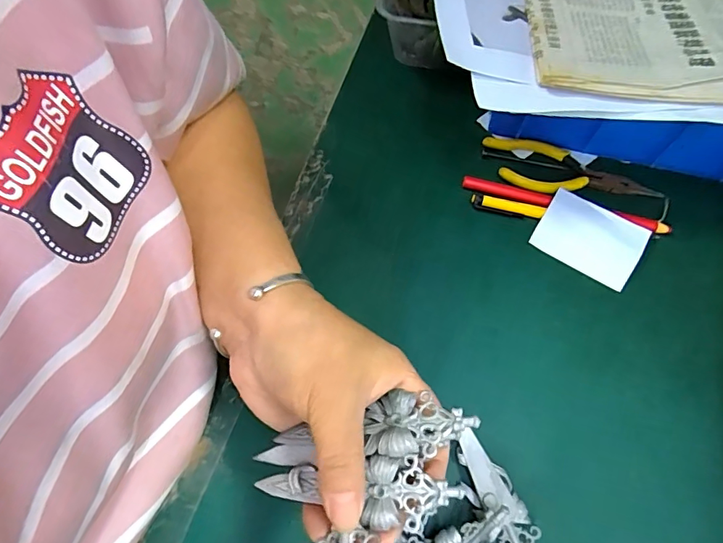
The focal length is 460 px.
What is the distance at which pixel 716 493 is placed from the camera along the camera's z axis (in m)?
0.284

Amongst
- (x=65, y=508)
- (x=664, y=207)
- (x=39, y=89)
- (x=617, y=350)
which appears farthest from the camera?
(x=664, y=207)

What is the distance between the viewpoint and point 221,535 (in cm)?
27.1

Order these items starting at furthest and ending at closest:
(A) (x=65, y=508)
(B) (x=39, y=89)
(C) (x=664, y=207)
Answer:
(C) (x=664, y=207) > (A) (x=65, y=508) > (B) (x=39, y=89)

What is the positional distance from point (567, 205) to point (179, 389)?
30.1 cm

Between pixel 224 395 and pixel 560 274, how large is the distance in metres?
0.253

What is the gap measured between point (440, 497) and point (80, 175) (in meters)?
0.199

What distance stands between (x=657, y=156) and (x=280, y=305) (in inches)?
12.73

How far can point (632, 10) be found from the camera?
0.316 meters

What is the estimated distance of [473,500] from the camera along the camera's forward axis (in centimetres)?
27.5

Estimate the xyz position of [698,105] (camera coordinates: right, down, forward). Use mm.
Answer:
(207, -102, 280)

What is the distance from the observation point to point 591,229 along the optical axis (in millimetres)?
344

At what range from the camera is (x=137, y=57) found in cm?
18.8

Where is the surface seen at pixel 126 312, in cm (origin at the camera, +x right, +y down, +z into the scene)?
(-11.1, 1.9, 21.6)

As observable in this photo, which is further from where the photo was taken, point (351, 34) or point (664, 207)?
point (351, 34)

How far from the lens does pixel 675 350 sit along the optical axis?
1.047 ft

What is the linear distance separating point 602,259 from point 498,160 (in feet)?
0.366

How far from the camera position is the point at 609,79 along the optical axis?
0.280m

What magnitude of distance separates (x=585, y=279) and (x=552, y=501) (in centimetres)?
15.5

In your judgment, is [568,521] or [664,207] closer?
[568,521]

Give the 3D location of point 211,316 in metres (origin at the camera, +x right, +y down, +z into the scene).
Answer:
(-0.077, 0.023, 0.236)

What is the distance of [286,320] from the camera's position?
0.676 ft

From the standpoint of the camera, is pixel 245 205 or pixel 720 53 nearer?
pixel 245 205
